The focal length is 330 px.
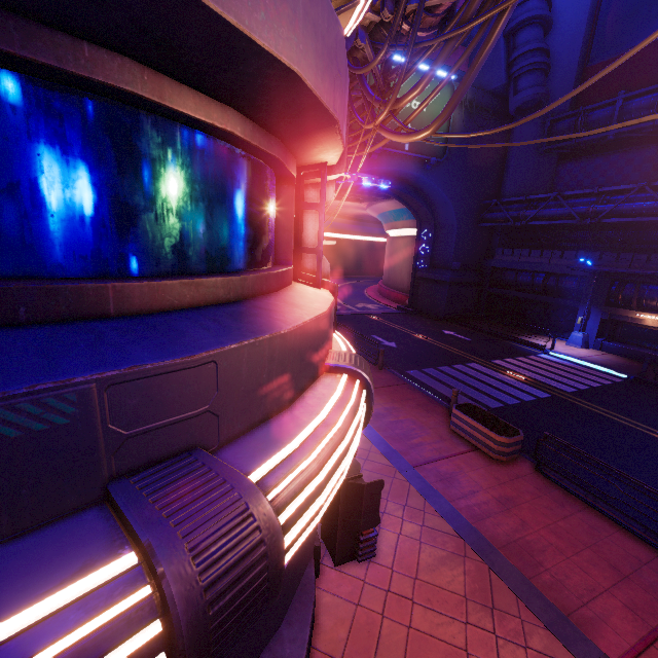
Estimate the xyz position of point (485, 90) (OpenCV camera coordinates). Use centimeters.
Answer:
(1263, -1917, 2650)

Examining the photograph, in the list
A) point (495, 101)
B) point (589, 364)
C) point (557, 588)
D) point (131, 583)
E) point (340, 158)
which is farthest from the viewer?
point (495, 101)

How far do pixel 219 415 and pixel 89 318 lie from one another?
36.4 inches

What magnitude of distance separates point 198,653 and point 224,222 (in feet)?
8.56

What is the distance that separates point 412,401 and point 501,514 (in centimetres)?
584

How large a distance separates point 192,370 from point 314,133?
2.43 metres

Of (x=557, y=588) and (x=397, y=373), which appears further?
(x=397, y=373)

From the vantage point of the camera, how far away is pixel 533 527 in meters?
7.55

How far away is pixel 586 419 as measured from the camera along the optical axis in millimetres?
13250

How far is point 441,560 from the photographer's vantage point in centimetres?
661

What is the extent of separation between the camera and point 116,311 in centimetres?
196

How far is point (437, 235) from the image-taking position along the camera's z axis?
31297 mm

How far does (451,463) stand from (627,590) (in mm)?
4139

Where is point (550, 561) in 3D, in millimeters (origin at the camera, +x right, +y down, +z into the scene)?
(4535, 4767, 6734)

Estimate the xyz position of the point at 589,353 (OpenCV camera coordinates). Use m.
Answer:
(17.58, 1.63, 22.19)

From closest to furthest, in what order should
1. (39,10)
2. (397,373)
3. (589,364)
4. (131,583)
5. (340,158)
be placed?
(131,583) < (39,10) < (340,158) < (397,373) < (589,364)

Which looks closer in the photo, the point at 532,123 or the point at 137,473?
the point at 137,473

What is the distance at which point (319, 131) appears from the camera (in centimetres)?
299

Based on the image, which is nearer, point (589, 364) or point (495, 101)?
point (589, 364)

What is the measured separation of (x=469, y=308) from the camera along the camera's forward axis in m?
31.6

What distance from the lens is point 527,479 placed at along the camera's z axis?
30.1ft

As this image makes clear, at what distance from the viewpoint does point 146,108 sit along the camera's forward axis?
200cm

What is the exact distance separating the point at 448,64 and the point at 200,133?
33851mm
